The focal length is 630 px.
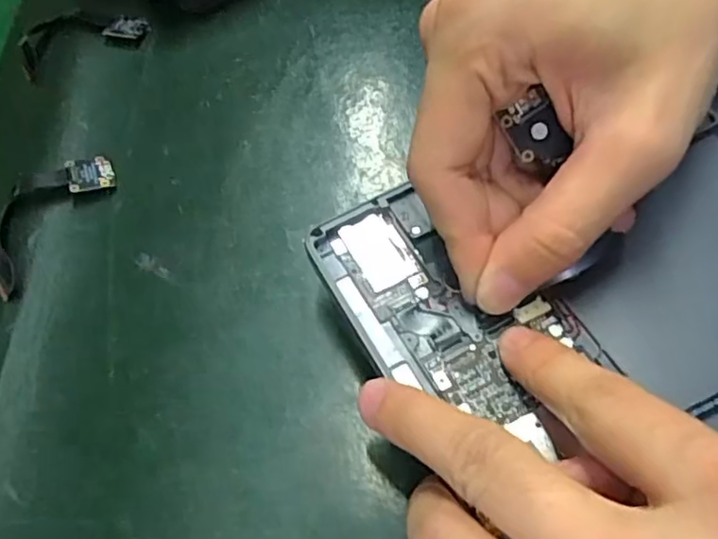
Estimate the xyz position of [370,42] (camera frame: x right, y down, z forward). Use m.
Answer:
(0.006, -0.110, 0.305)

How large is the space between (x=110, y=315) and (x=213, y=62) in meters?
0.142

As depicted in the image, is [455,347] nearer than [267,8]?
Yes

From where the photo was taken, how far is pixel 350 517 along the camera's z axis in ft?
0.663

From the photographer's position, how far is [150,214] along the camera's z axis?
0.266 meters

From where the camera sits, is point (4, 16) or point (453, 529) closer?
point (453, 529)

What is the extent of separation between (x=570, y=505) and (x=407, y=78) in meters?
0.219

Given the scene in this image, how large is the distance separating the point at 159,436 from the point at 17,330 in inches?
2.94

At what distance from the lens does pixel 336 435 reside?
215 millimetres

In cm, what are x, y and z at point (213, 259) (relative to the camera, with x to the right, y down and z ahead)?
(-5.9, -0.4, 25.3)

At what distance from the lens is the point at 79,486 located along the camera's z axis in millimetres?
209

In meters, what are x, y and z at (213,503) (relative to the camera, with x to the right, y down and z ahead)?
(-0.048, 0.077, 0.205)

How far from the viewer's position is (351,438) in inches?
8.42

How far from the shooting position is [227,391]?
0.738ft

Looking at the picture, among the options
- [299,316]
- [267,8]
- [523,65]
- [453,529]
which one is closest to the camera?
[453,529]

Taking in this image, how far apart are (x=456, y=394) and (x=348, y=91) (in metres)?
0.160

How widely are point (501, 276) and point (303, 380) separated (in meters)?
0.081

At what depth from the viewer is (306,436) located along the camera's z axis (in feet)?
0.706

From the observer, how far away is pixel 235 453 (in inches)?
8.40

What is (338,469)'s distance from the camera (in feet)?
0.688

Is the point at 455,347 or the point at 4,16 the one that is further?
the point at 4,16

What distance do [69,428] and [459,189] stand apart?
0.158 metres

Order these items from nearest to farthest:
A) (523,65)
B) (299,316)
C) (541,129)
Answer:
(523,65)
(541,129)
(299,316)
